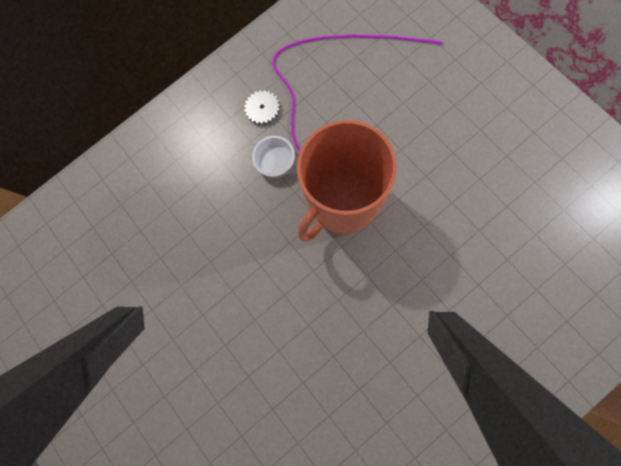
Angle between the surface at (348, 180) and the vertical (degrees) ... 90 degrees
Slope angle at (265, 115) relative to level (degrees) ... 1 degree
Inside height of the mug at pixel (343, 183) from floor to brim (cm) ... 13.0 cm
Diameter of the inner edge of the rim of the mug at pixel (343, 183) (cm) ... 9.2 cm
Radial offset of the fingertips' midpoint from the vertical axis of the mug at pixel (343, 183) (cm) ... 14.4 cm
